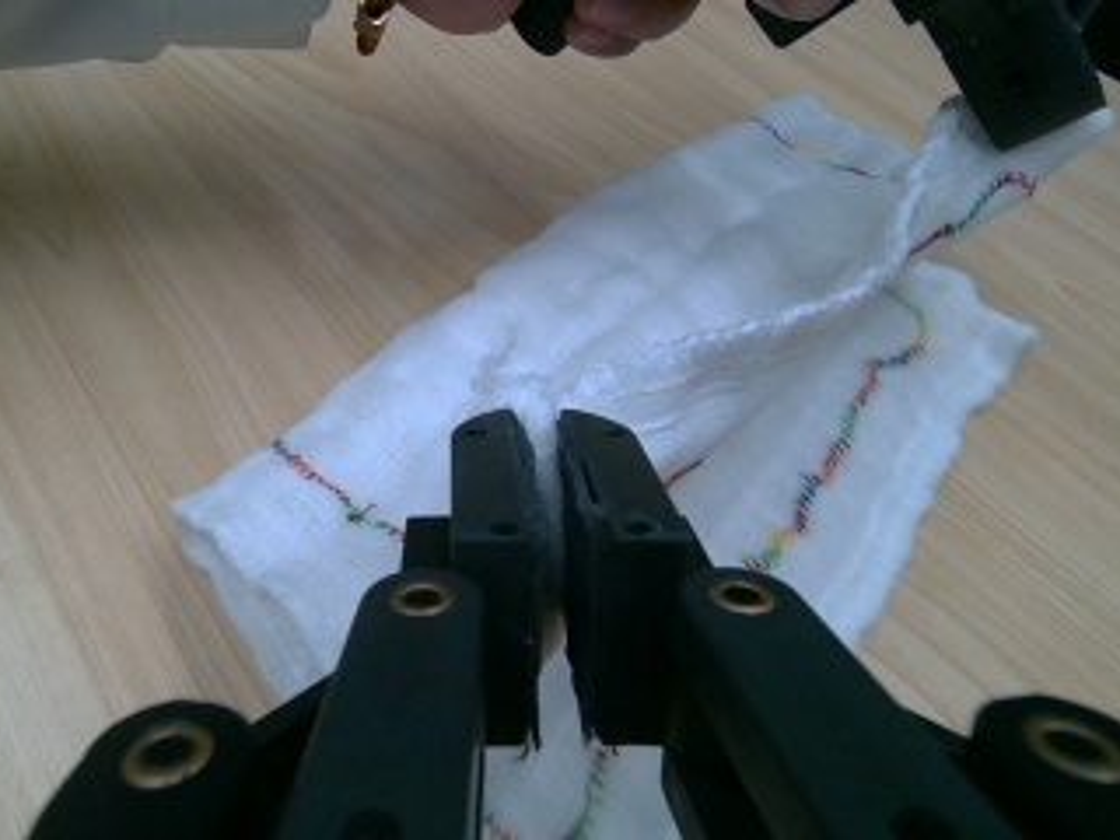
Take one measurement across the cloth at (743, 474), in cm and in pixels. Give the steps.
Physical size ≈ 15.0 cm
Edge pixels: (560, 222), (860, 635)
Apparent size = √((860 − 560)² + (635 − 222)²) = 510 px
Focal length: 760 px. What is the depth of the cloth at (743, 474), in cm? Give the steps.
Distance = focal length × physical size / apparent size = 760 × 15.0 / 510 = 22.4 cm
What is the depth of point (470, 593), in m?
0.069
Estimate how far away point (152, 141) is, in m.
0.262
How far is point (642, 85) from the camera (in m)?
0.324
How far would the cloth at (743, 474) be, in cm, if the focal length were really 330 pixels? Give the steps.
Distance = focal length × physical size / apparent size = 330 × 15.0 / 510 = 9.7 cm
